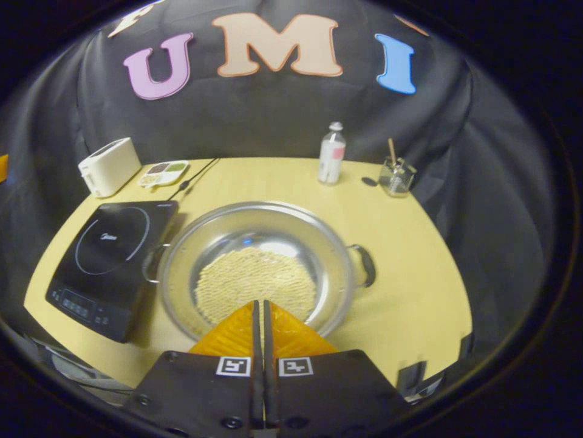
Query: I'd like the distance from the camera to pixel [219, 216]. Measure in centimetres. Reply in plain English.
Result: Pixel [219, 216] sits 32.1 cm from the camera.
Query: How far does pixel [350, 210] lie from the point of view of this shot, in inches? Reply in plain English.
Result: The camera sees pixel [350, 210] at a depth of 18.9 in.
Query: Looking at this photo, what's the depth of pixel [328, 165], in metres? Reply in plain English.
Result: Pixel [328, 165] has a depth from the camera of 0.514 m.
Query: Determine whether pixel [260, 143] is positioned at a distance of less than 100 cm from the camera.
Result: Yes
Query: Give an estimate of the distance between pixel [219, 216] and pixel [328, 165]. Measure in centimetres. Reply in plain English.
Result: The 3D distance between pixel [219, 216] and pixel [328, 165] comes to 33.9 cm.
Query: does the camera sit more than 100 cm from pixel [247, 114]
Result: No
